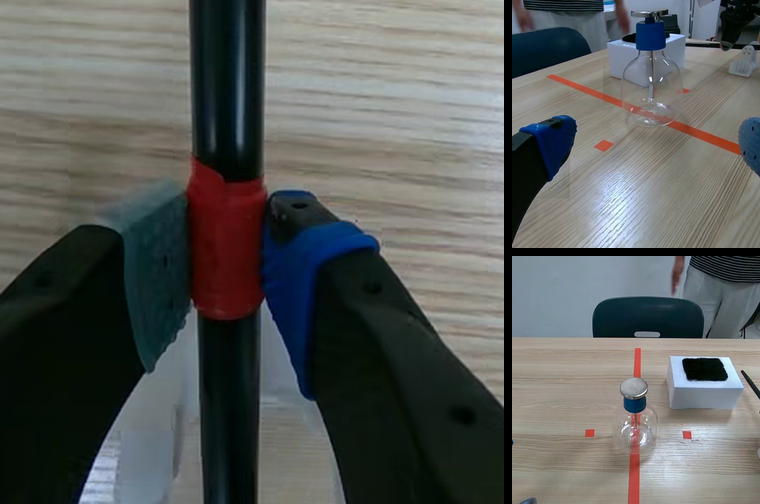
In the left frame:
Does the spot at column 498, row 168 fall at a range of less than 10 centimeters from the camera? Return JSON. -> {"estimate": false}
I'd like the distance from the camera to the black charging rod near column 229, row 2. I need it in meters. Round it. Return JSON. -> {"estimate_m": 0.09}
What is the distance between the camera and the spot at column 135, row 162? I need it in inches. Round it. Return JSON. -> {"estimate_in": 7}
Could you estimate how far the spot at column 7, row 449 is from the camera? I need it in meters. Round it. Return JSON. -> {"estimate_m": 0.07}
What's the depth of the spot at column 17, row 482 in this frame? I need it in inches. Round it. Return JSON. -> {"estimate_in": 3}
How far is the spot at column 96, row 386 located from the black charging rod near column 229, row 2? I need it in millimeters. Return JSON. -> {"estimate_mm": 59}
